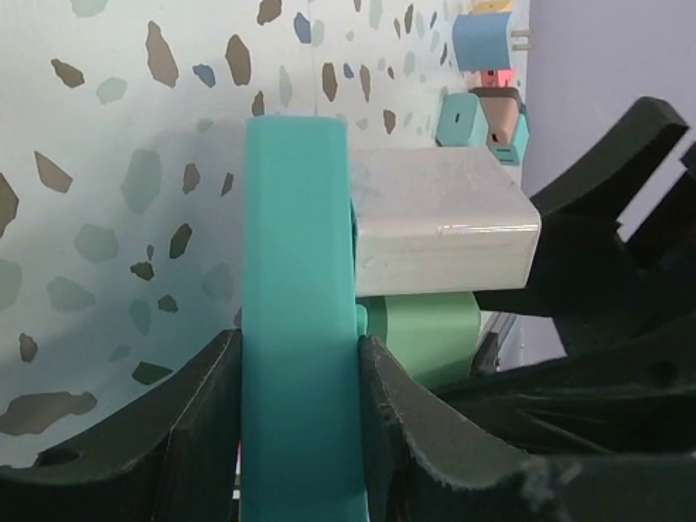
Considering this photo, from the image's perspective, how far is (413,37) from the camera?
0.358 m

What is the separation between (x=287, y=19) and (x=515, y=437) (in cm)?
18.8

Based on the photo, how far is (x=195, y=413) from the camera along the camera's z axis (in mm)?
92

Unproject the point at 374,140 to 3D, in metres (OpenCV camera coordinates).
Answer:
(0.015, -0.071, 0.325)

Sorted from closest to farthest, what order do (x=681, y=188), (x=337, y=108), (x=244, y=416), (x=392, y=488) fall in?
(x=392, y=488) → (x=244, y=416) → (x=681, y=188) → (x=337, y=108)

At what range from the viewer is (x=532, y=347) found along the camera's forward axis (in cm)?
87.2

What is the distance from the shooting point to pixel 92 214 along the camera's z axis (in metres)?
0.161

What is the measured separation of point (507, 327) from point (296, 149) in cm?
63.6

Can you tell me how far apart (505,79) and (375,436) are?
0.493 m

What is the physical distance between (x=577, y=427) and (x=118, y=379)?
15.0 centimetres

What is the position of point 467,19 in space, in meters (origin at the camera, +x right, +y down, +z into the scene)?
(0.093, -0.188, 0.426)

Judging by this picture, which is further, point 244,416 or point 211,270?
point 211,270

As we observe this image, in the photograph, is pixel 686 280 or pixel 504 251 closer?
pixel 504 251

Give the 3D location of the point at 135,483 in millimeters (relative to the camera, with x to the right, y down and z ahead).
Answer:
(-25, 26, 64)

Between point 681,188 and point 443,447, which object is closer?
point 443,447

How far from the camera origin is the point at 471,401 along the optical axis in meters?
0.176

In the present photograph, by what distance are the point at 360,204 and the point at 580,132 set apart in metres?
0.640

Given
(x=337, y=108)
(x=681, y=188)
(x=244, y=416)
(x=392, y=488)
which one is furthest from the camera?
(x=337, y=108)

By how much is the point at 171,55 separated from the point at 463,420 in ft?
0.498

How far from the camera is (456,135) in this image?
42.3 cm

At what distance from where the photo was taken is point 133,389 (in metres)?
0.184

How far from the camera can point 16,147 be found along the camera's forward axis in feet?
0.454

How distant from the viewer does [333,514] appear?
0.414ft
